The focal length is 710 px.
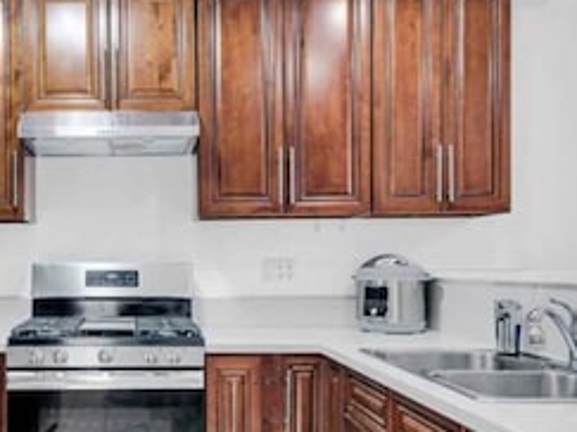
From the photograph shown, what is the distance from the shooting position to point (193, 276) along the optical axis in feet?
10.2

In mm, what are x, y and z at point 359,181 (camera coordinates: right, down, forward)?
(258, -130, 2994)

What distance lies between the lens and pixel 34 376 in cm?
239

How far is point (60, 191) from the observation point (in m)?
3.02

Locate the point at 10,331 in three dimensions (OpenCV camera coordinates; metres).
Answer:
(-1.10, 0.45, 2.64)

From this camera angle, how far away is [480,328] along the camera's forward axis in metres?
2.89

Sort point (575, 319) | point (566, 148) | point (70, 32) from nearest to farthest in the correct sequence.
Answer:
point (575, 319), point (70, 32), point (566, 148)

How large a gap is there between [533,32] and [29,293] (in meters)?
2.42

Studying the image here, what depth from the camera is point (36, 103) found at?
2.74 metres

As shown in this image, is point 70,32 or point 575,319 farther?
point 70,32

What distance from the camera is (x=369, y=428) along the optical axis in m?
2.27

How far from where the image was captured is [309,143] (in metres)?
2.96

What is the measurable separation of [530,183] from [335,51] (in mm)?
1041

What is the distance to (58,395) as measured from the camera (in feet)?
7.89

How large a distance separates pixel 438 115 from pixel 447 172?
23 cm

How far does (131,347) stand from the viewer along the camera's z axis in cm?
248

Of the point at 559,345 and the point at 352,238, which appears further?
the point at 352,238

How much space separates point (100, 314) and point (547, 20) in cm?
227

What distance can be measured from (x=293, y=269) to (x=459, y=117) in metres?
0.91

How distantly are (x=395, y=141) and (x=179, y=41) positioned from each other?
95 cm

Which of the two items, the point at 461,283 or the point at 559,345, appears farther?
the point at 461,283

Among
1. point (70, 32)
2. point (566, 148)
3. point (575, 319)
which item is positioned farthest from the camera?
point (566, 148)

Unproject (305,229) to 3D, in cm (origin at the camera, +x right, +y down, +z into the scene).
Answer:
(5, 6, 322)
